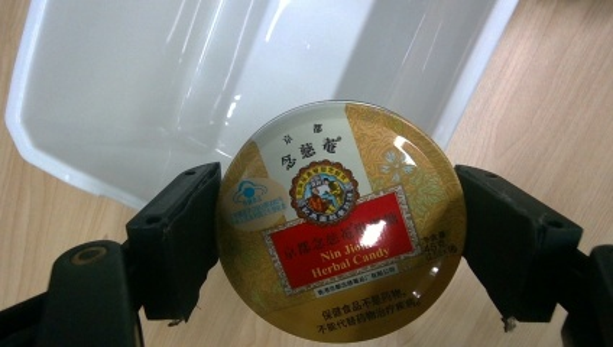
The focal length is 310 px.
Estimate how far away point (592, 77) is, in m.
0.23
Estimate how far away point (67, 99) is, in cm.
15.8
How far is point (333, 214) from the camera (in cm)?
8.3
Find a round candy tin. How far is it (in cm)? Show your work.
Position in the image: (341, 224)
Edge pixels: (219, 221), (464, 221)
Apparent span = 464 − 219 = 245 px
Real span ≈ 6.8 cm
Depth = focal length × real span ÷ apparent span = 310 × 6.8 ÷ 245 = 8.6 cm
